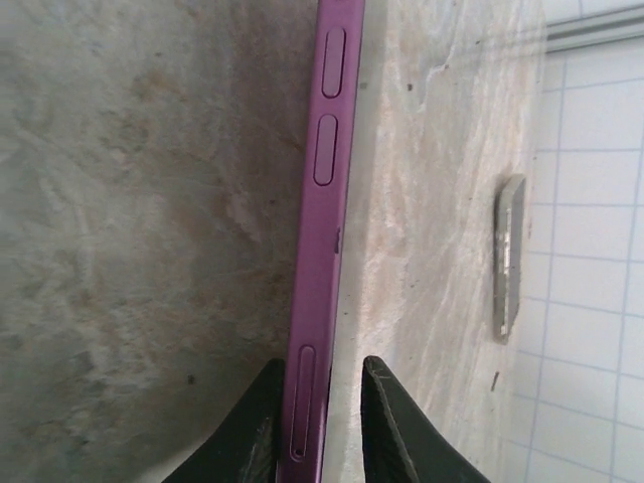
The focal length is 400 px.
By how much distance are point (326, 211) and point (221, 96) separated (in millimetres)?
36

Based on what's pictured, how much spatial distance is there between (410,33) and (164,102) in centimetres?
12.7

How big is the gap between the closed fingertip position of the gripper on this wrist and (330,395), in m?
0.045

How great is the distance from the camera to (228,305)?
0.095 metres

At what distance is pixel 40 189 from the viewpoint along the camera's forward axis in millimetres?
61

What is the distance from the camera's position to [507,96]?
33.2cm

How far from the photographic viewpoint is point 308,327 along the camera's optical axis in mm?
79

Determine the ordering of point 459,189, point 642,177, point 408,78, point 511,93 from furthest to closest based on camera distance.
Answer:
1. point 642,177
2. point 511,93
3. point 459,189
4. point 408,78

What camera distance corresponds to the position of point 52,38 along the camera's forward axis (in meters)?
0.060

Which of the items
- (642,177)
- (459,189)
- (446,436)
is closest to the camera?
(459,189)

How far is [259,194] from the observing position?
100mm

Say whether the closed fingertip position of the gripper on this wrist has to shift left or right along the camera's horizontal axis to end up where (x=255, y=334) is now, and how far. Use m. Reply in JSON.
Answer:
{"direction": "left", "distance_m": 0.018}

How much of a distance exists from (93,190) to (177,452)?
0.191 ft

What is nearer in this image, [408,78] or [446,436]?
[408,78]

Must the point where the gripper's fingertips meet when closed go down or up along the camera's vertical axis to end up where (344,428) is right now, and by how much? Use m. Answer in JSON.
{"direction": "down", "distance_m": 0.036}

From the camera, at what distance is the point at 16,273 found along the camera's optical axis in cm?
5.9

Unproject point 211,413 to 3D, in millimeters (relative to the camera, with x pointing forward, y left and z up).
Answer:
(92, 26, -40)

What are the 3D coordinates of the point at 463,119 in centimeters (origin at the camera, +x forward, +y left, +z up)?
(23.5, -8.5, 7.4)

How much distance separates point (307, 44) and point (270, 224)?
0.052m

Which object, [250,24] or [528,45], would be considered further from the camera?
[528,45]

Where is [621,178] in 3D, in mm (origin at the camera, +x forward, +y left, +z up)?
(511, -394, 85)

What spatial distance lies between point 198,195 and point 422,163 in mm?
128

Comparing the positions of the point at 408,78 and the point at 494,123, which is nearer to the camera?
the point at 408,78

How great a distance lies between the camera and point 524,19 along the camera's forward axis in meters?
0.367

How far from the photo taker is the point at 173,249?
0.081 metres

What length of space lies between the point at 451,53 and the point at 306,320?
18.9 cm

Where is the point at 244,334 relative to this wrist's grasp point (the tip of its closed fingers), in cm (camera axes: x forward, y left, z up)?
(0.4, 2.1, 1.0)
